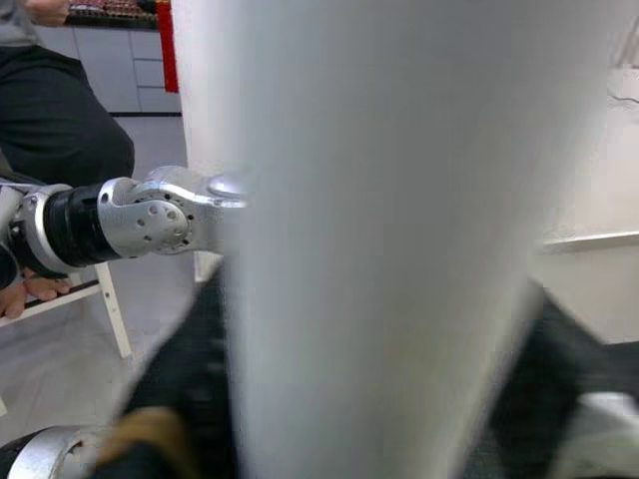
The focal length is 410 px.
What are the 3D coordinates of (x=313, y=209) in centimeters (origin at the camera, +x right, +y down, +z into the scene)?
(-0.2, -0.4, 6.4)

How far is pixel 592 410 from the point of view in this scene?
6.2 centimetres

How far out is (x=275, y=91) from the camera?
0.201 ft

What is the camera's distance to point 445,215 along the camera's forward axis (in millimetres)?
61

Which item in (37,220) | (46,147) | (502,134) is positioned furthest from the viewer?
(46,147)

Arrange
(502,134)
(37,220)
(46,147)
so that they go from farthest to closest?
(46,147) → (37,220) → (502,134)

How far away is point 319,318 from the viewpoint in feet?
0.227

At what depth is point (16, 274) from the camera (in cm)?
28.6

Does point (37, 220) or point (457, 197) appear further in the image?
point (37, 220)

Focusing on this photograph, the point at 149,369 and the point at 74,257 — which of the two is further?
the point at 74,257

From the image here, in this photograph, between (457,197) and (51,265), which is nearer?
(457,197)

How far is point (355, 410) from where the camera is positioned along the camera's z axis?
74 millimetres

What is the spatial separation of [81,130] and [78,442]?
2.531 feet

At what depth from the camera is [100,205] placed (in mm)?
266

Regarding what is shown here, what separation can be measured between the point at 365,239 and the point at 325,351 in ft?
0.073

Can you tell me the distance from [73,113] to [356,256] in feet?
3.329

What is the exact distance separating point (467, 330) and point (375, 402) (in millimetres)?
21

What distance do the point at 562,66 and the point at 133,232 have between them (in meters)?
0.264

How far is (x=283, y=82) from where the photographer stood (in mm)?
60

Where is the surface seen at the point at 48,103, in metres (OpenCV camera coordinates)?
(-0.597, -0.281, 0.860)

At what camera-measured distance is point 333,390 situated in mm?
73

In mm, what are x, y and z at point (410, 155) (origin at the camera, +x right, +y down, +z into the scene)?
(13, -11, 59)

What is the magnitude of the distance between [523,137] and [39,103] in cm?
105.3
